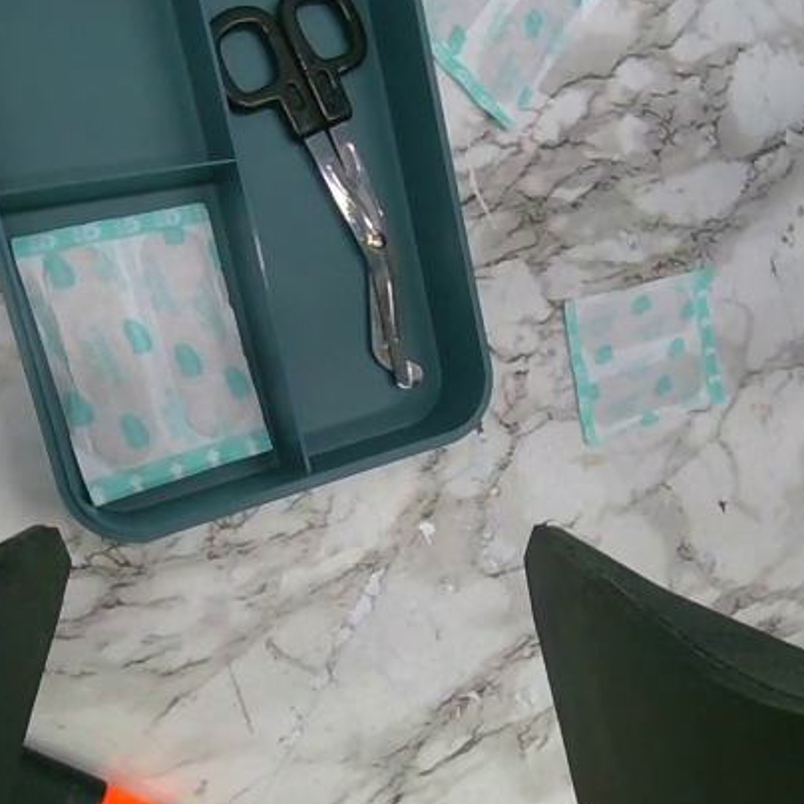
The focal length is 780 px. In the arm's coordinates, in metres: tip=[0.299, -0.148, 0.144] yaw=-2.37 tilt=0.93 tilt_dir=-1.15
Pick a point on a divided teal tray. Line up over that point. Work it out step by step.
Divided teal tray: pixel (78, 66)
Spot straight below the gripper: (152, 494)
Error right in the image ≈ -0.024 m
Error up in the image ≈ 0.138 m
Image right, in the arm's axes = (cos(yaw), sin(yaw)) = (cos(-2.37), sin(-2.37)) = (-0.717, -0.697)
Image up, in the arm's axes = (-sin(yaw), cos(yaw)) = (0.697, -0.717)
Move = error right · image right + error up · image up = -0.024 · (-0.717, -0.697) + 0.138 · (0.697, -0.717) = (0.113, -0.082) m
Target = tip + move = (0.299, -0.148) + (0.113, -0.082) = (0.412, -0.230) m
Distance to move = √(0.113² + (-0.082)²) = 0.140 m
Lined up before the move (within 0.02 m)? 0.140 ≥ 0.02, so no
